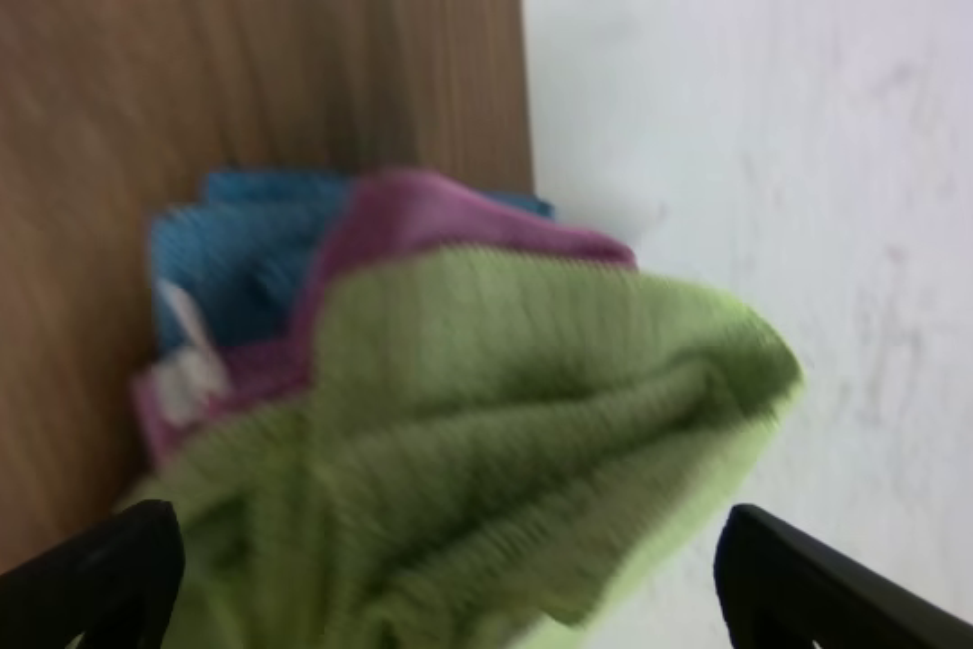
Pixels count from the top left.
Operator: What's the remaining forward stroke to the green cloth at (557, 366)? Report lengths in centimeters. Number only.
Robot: 5.9
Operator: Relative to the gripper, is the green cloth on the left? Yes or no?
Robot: No
